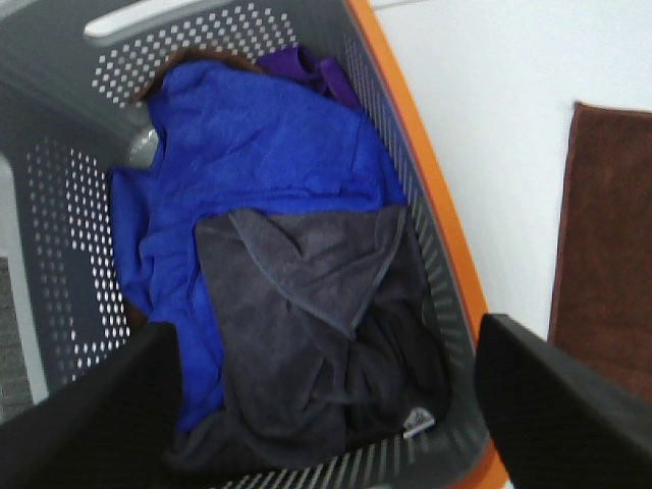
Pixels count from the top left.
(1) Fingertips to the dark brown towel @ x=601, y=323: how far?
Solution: Looks like 37.4 cm.
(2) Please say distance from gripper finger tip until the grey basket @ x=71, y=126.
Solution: The fingertips are 38.8 cm from the grey basket @ x=71, y=126.
